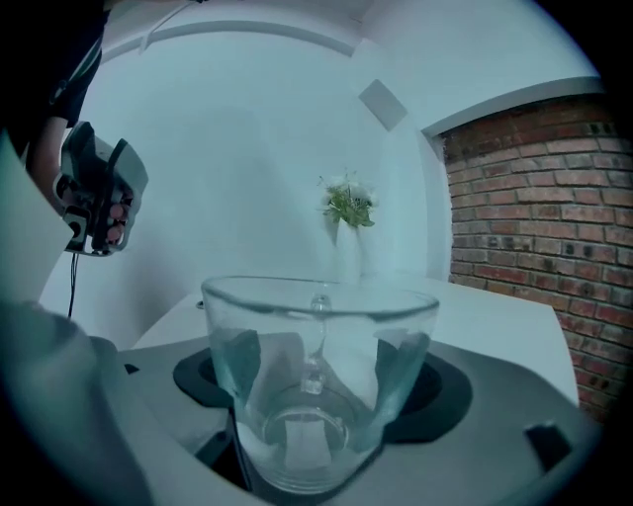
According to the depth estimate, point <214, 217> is 14.7 inches from the camera.
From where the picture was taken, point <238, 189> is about 15.4 inches away.
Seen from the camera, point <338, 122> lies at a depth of 19.0 inches.
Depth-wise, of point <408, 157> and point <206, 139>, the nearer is point <206, 139>.
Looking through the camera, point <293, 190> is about 17.7 inches away.
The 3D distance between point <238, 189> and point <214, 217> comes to 4.3 inches.
